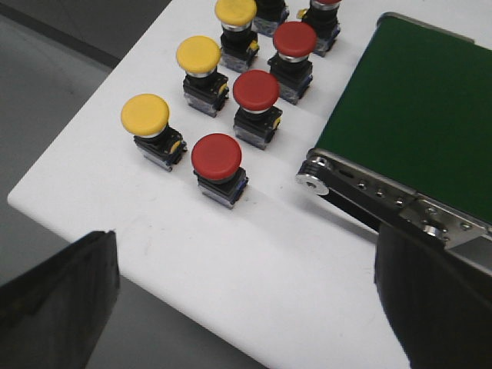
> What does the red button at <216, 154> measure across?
Best guess: 1.4 in.
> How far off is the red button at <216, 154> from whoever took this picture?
Close to 11.1 in.
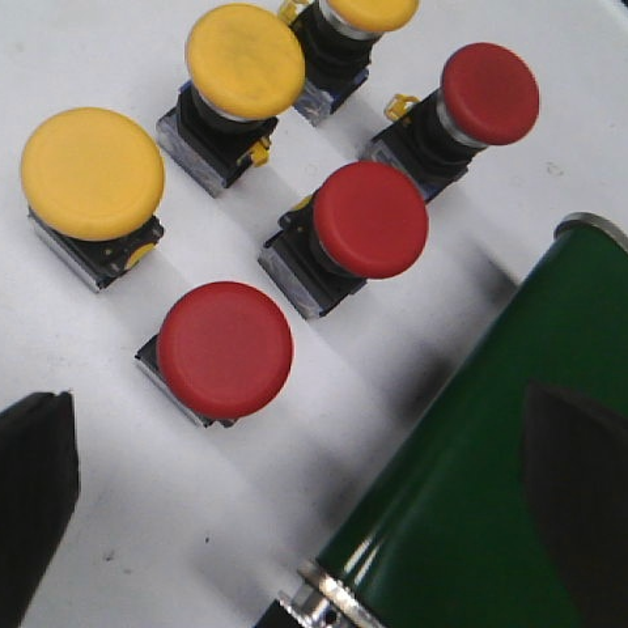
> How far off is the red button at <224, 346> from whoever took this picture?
Close to 7.0 in.
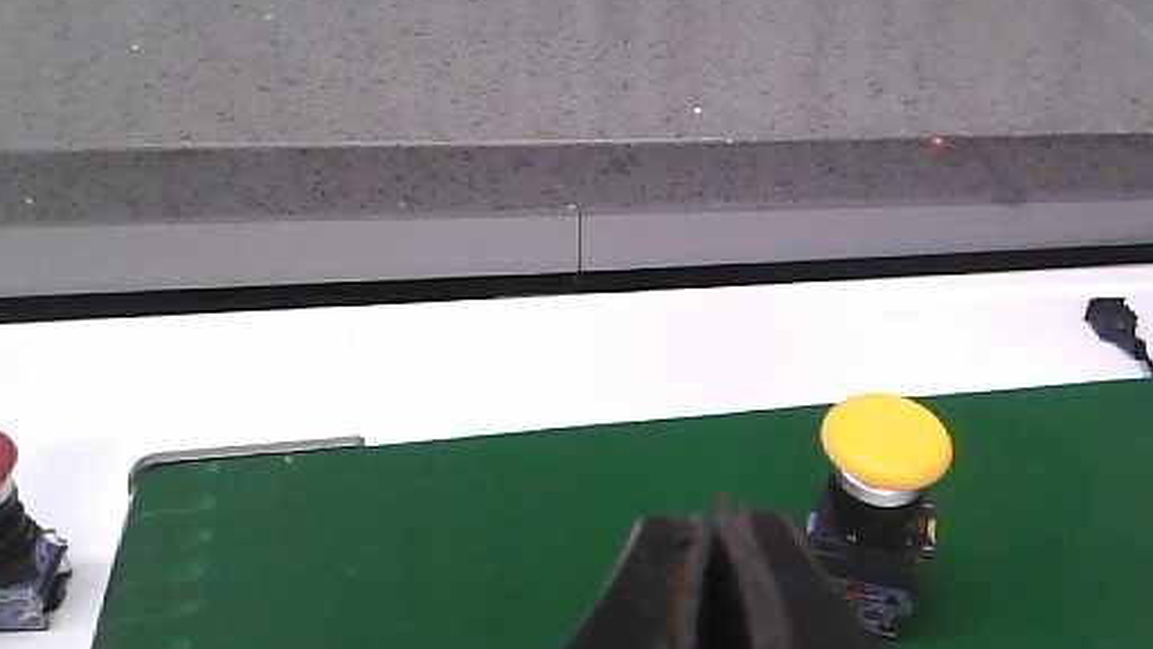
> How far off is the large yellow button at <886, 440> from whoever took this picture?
Close to 12.7 in.
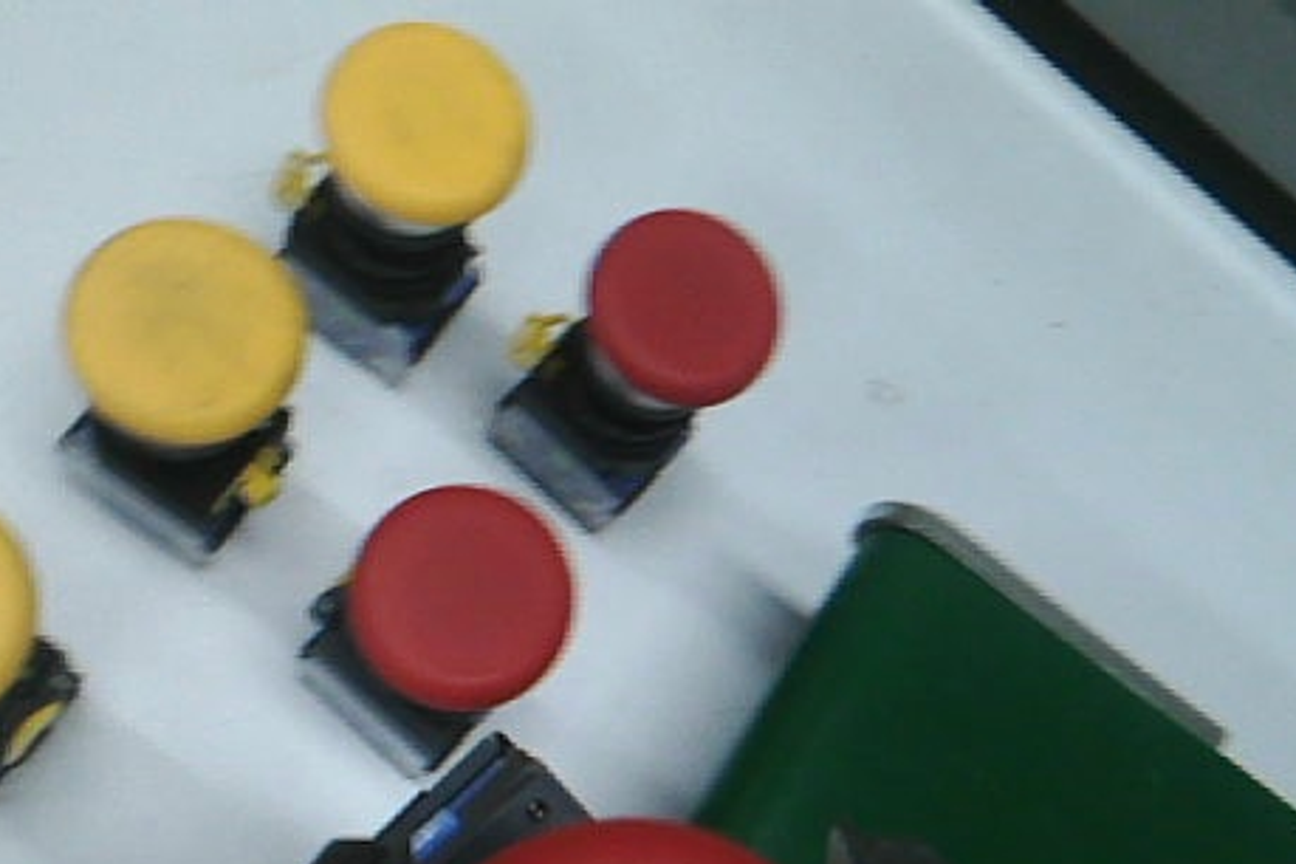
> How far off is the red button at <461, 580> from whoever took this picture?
Close to 9.0 in.
